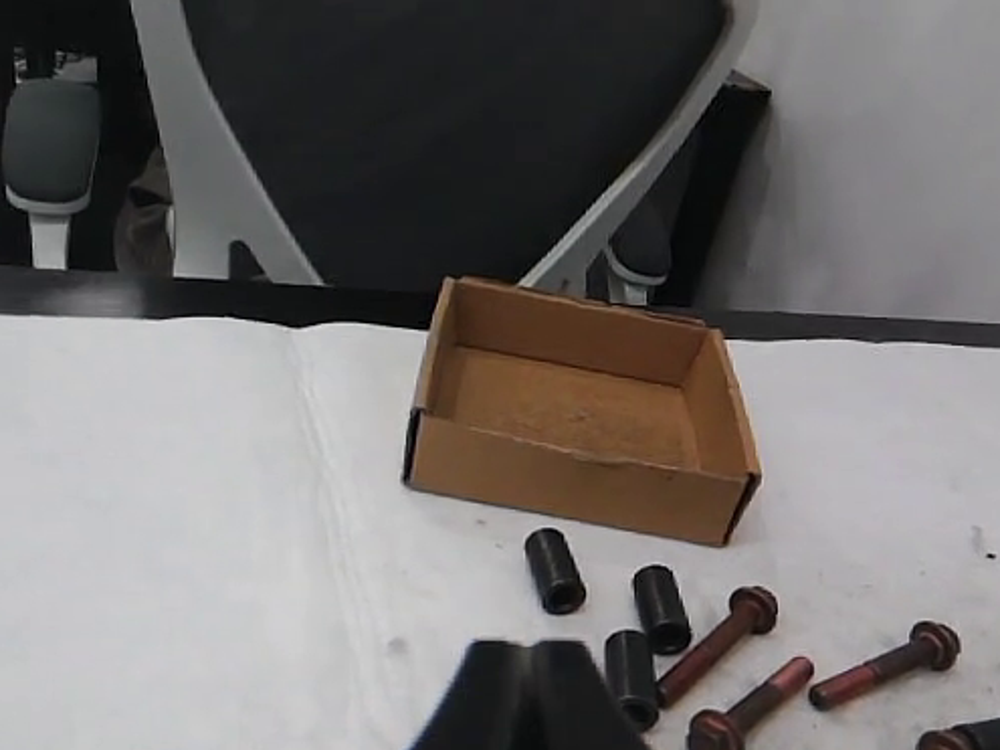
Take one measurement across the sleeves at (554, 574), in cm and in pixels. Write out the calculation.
Physical size ≈ 3.7 cm
Edges: (537, 530), (570, 612)
Size in the image = √((570 - 537)² + (612 - 530)²) = 88 px
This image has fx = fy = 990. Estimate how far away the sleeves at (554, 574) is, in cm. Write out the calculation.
Depth = focal length · physical size / size in the image = 990 · 3.7 / 88 = 41.6 cm
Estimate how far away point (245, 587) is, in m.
0.37
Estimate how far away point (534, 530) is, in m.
0.43
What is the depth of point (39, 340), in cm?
48.6
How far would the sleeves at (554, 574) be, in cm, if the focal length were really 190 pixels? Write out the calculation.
Depth = focal length · physical size / size in the image = 190 · 3.7 / 88 = 8.0 cm
